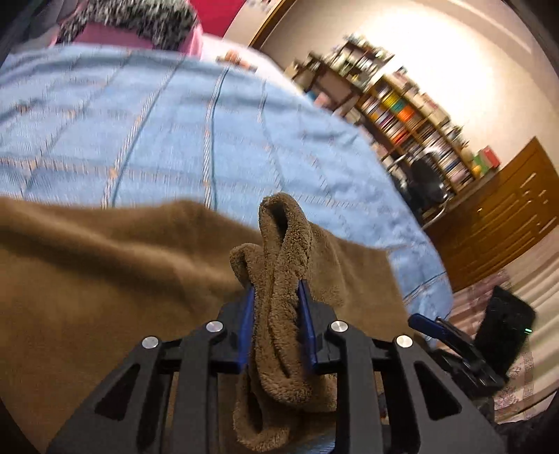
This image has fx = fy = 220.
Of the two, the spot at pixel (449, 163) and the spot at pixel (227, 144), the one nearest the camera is the spot at pixel (227, 144).
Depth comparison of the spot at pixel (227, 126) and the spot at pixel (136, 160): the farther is the spot at pixel (227, 126).
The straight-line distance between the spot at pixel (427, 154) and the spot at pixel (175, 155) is 224.5 centimetres.
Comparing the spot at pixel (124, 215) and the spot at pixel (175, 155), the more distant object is the spot at pixel (175, 155).
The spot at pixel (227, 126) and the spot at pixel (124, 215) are 30.3 centimetres apart.
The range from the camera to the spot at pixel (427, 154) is 166.6 centimetres.
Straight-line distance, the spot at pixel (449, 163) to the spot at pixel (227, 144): 217.9 centimetres.
